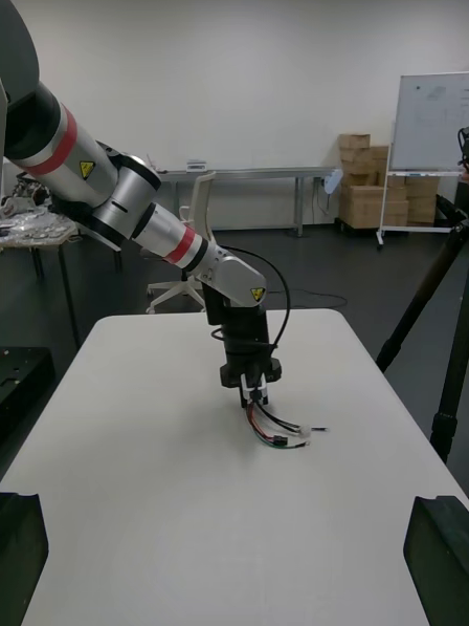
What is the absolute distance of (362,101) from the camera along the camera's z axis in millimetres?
4494

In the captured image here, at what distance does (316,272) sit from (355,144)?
1.609 meters

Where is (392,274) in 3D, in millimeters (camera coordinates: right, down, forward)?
(1506, -372, 3936)

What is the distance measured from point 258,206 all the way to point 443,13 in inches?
107.42

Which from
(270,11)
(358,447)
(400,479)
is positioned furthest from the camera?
(270,11)

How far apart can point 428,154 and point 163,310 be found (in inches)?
127.76

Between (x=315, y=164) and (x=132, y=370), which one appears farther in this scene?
(x=315, y=164)

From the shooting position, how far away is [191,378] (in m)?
0.937

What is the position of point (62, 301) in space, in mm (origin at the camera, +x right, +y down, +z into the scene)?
(-1434, -97, 3407)

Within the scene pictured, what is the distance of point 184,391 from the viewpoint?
0.888 meters

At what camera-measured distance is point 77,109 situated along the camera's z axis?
4328 mm

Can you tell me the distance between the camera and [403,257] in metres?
4.411

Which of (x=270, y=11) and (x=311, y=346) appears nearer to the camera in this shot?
(x=311, y=346)

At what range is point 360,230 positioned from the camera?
5.027m

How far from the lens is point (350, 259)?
171.85 inches

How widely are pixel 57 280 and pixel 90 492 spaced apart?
11.812 feet

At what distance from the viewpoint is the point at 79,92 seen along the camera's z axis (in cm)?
426.5

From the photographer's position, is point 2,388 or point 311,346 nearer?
point 311,346

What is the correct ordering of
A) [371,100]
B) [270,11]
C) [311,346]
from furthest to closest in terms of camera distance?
[371,100] > [270,11] > [311,346]

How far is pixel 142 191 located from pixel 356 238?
4863 mm

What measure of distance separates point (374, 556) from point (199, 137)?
4615 mm

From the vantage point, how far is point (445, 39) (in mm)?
4307

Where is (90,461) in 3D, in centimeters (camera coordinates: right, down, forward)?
(-24.6, 25.5, 70.2)
